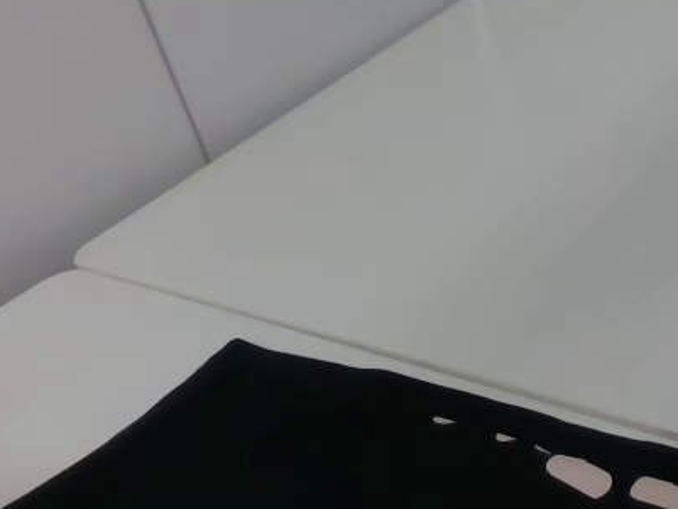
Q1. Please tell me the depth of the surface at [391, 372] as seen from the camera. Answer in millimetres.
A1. 536 mm from the camera.

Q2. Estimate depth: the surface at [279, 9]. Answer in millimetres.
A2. Roughly 973 mm from the viewpoint.

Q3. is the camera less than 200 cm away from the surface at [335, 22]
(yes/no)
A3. yes

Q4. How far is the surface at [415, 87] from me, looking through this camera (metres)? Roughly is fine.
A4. I'd estimate 0.93 m.

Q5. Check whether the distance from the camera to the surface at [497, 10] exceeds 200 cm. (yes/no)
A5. no

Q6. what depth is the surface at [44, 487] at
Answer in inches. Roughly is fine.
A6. The camera is 21 in from the surface at [44, 487].

